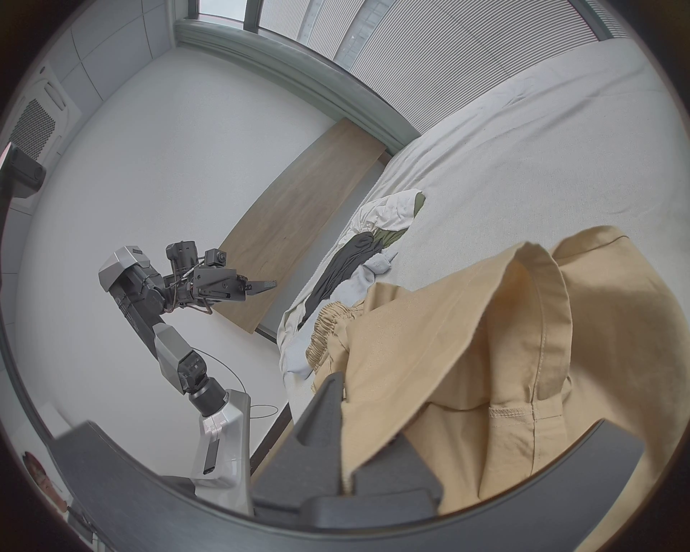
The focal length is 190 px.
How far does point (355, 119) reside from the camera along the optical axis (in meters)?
1.06

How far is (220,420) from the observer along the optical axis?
296 millimetres

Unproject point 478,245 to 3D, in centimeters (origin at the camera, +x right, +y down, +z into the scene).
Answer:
(18.8, -4.4, 22.4)

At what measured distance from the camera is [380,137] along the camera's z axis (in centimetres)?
111.3

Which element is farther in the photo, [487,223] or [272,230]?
[272,230]

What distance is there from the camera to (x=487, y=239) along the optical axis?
215 mm

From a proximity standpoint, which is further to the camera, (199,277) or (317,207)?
(317,207)

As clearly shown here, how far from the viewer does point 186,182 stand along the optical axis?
801 millimetres

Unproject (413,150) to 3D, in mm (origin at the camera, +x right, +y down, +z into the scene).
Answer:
(372, -684, 856)

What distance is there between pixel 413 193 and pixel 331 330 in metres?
0.44

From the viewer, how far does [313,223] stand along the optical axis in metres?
1.01

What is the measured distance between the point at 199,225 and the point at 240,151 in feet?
1.70

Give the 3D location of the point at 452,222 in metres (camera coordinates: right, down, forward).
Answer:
(0.193, -0.097, 0.299)

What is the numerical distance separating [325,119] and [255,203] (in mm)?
874

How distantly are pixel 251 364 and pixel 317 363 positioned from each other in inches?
37.88

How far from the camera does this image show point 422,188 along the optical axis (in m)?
0.48

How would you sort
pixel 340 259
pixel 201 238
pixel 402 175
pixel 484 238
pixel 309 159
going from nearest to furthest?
pixel 484 238, pixel 340 259, pixel 402 175, pixel 201 238, pixel 309 159

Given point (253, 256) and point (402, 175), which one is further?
point (253, 256)

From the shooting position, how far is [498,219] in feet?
0.69

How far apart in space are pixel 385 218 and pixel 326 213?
0.60m

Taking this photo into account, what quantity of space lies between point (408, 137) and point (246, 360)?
1719mm

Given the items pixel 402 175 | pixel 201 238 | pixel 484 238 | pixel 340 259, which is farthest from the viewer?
pixel 201 238

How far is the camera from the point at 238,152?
914 millimetres
